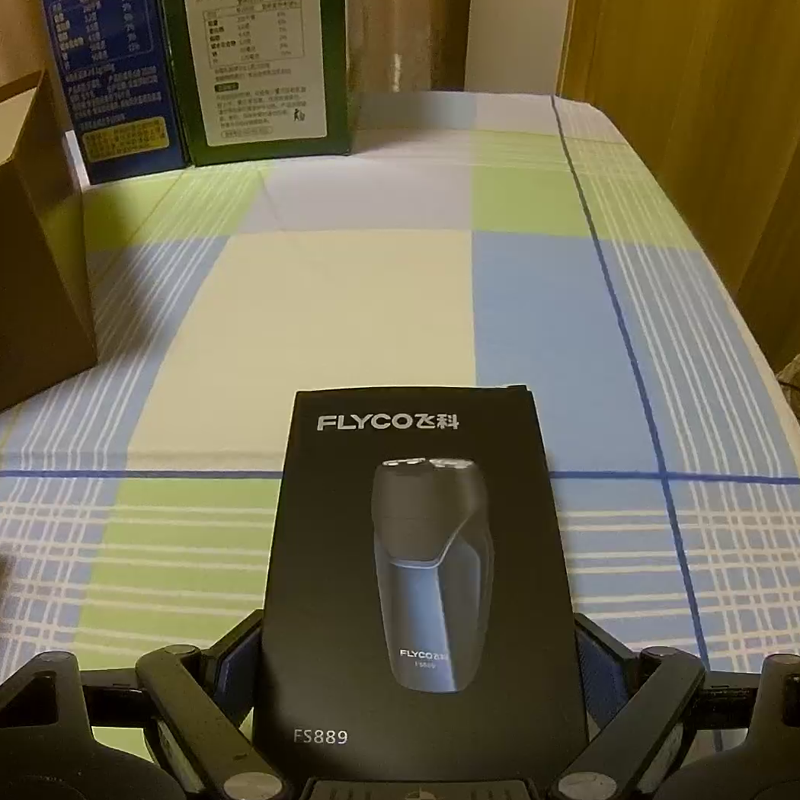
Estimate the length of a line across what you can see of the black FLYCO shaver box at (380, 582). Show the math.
Actual span ≈ 7.0 cm
Opposite edges: (268, 580), (567, 587)
Span in pixels = √((567 − 268)² + (587 − 580)²) = 299 px
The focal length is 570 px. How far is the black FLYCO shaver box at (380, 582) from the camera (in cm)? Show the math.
Depth = focal length × actual span ÷ span in pixels = 570 × 7.0 ÷ 299 = 13.3 cm
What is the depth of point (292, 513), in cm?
13.9
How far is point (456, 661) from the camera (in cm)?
11.7
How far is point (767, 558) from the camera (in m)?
0.193
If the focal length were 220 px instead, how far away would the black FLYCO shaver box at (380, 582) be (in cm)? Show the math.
Depth = focal length × actual span ÷ span in pixels = 220 × 7.0 ÷ 299 = 5.2 cm
